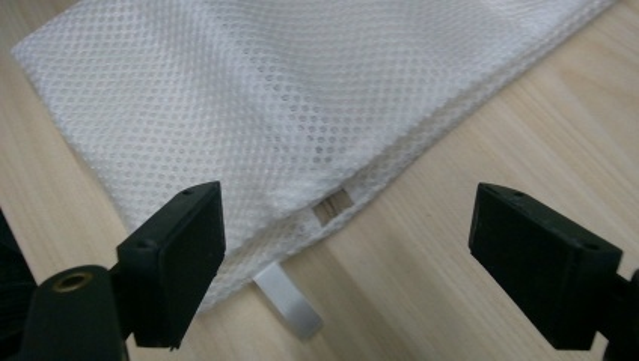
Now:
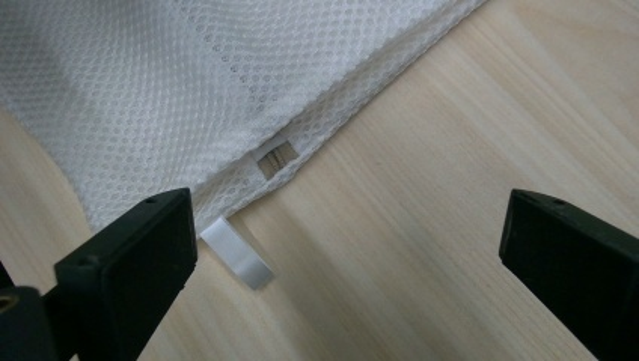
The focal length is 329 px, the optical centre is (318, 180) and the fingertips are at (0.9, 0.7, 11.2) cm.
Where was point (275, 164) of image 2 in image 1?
[331, 212]
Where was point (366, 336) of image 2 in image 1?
out of view
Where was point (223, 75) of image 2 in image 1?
[291, 124]
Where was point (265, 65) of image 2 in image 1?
[332, 117]
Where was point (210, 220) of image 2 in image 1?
[264, 264]
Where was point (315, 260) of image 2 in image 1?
[365, 311]
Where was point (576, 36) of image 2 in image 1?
[620, 103]
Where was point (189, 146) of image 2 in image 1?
[250, 190]
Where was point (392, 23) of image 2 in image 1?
[453, 84]
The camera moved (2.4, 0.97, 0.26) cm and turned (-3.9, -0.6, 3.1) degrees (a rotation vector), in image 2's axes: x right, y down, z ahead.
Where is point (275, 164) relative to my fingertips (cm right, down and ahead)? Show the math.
Match in image 1: (331, 212)
Lens distortion: small
Corrected for the turn = (331, 212) rotated by (3.9, 0.6, -3.1) degrees = (335, 189)
Parallax in x = 335 - 275 = 60 px
Pixels from centre = 335 - 318 = 17 px
Depth = (focal length * move right - pixels from centre * move ahead) / parallax = (329 * 2.4 - 17 * 0.26) / 60 = (789.6 - 4.42) / 60 = 785.18 / 60 = 13.1 cm
Right of the camera = (x - centre x) * depth / focal length = (275 - 318) * 13.1 / 329 = -1.7 cm
Down from the camera = (y - centre y) * depth / focal length = (164 - 180) * 13.1 / 329 = -0.6 cm
From the fingertips = (right, down, depth) - fingertips = (-1.7, -0.6, 13.1) - (0.9, 0.7, 11.2) = (-2.6, -1.3, 1.9) cm
Between the fingers? no
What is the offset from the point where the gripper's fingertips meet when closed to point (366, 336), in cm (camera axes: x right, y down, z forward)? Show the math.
Match in image 1: out of view, so can't triangulate
Estimated depth ≈ 12.4 cm
Right of the camera = (x - centre x) * depth / focal length = (366 - 318) * 12.4 / 329 = 1.8 cm
Down from the camera = (y - centre y) * depth / focal length = (336 - 180) * 12.4 / 329 = 5.9 cm
From the fingertips = (right, down, depth) - fingertips = (1.8, 5.9, 12.4) - (0.9, 0.7, 11.2) = (0.9, 5.2, 1.2) cm
Between the fingers? no
